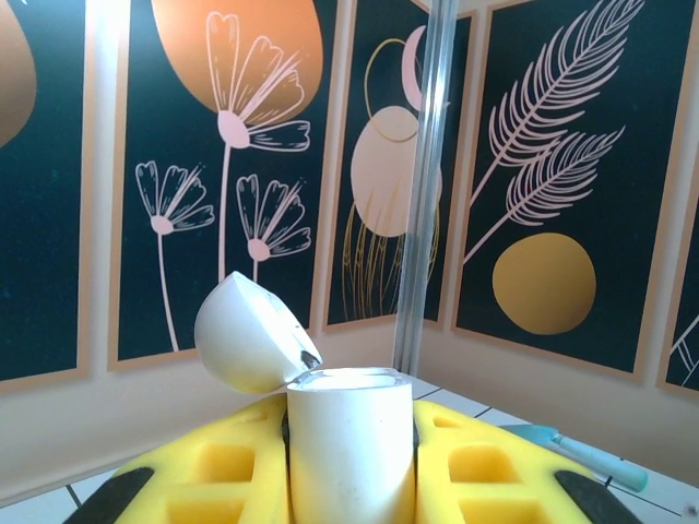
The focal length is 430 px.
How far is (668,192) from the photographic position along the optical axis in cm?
63.1

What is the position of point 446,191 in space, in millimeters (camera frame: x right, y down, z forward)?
(201, -149, 880)

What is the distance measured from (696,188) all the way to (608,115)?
168 mm

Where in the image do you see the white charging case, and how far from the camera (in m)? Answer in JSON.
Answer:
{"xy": [350, 453], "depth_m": 0.063}

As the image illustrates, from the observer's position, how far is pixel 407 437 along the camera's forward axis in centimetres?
6.8

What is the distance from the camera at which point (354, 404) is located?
0.064 metres

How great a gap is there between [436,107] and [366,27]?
0.712ft

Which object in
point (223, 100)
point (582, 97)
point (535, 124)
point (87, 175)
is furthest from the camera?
point (535, 124)

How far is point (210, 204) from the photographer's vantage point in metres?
0.571

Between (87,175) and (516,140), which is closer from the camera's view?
(87,175)

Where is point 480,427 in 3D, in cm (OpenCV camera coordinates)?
(2.4, 2.9, 7.6)

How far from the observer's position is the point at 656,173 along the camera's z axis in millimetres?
641

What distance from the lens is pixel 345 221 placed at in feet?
2.511

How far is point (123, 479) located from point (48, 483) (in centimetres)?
54.2

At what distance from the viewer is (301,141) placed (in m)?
0.670

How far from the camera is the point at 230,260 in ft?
1.991

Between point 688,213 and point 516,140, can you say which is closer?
point 688,213

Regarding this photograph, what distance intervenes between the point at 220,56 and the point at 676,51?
0.647 metres
